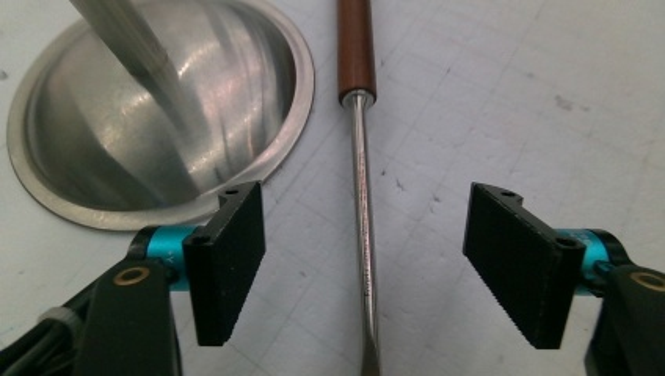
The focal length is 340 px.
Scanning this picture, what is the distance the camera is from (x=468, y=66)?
173 mm

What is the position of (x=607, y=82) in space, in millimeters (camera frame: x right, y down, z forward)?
(136, -53, 167)

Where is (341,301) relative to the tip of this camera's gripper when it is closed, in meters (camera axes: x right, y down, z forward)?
(-0.006, 0.035, 0.015)

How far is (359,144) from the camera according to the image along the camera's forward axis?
14.0 centimetres

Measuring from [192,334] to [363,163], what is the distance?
92 mm

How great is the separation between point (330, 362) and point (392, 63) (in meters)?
0.14

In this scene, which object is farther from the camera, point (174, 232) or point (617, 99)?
point (617, 99)

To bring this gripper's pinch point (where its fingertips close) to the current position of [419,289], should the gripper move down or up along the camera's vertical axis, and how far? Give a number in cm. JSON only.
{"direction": "down", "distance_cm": 3.1}

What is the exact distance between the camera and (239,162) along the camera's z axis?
0.491 ft

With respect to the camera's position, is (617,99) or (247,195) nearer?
(247,195)

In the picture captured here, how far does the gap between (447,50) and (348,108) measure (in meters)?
0.07

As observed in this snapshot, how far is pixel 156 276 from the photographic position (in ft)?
0.21

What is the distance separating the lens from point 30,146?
0.506 feet

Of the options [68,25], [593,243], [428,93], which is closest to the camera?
[593,243]

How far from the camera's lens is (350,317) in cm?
12.6

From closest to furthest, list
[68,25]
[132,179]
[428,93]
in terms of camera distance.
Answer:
1. [132,179]
2. [428,93]
3. [68,25]

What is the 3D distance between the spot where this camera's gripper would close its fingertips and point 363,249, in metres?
0.02

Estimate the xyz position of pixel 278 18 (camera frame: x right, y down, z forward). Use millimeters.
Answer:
(-30, -93, 185)

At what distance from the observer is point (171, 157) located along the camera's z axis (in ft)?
0.49

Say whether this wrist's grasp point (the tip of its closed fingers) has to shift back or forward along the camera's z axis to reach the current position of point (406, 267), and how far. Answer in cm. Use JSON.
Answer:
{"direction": "forward", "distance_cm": 2.0}

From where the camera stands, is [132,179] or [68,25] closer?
[132,179]

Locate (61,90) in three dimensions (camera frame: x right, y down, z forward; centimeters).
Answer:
(-13.1, -4.8, 16.4)

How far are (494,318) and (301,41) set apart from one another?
156mm

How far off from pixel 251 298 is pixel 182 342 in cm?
2.9

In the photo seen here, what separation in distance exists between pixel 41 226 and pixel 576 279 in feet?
0.62

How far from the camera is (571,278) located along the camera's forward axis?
6.7cm

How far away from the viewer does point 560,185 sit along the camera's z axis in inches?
5.73
